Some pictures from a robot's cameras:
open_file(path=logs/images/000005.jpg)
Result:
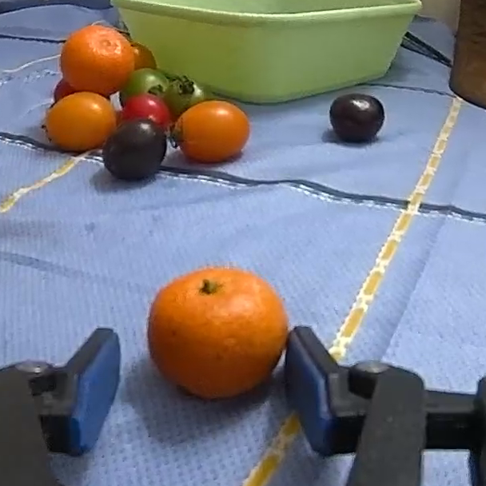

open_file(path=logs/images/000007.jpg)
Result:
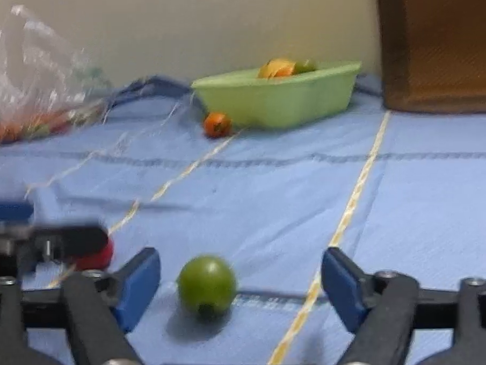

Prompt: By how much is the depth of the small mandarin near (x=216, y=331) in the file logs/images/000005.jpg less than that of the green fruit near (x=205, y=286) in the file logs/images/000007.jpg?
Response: 4.4cm

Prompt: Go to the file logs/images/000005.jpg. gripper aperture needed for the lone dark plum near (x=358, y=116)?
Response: 2.7cm

